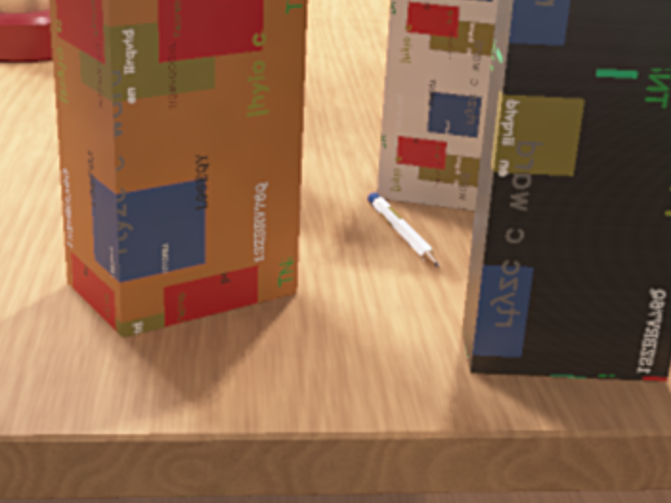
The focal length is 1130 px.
**Estimate depth: the box at (595, 171). Give it in centimeters. Round it. Digits only.**
45

**Give me the depth of the spot at pixel (121, 197). Give it in centimeters. Round it. Digits only.**
47

**Is the pencil at (402, 228) farther from the camera than the spot at pixel (6, 43), or is it the other way around?**
spot at pixel (6, 43)

**From the camera's point of view, how much farther is the spot at pixel (457, 205) than the spot at pixel (146, 272)? Give it in centimeters. Round it. Digits only.**
16

**Find the distance between the spot at pixel (620, 218) and the camera. Give it in centimeters. Round it. Digits only.**
46

**Can you measure the spot at pixel (146, 272) to the box at (595, 171)? Give it in centimeters. Round it. Digits only.**
20

**How far away from the viewer does the spot at pixel (224, 249) sit? Give it in centimeters. Round it. Digits only.**
51

